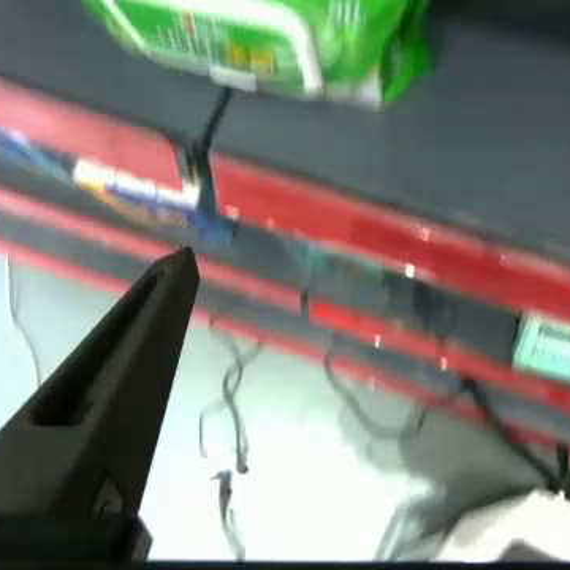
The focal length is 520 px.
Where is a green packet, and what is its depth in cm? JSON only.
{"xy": [336, 49], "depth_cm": 25.4}
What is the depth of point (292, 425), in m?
1.132
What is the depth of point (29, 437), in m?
0.076
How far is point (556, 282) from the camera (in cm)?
28.9
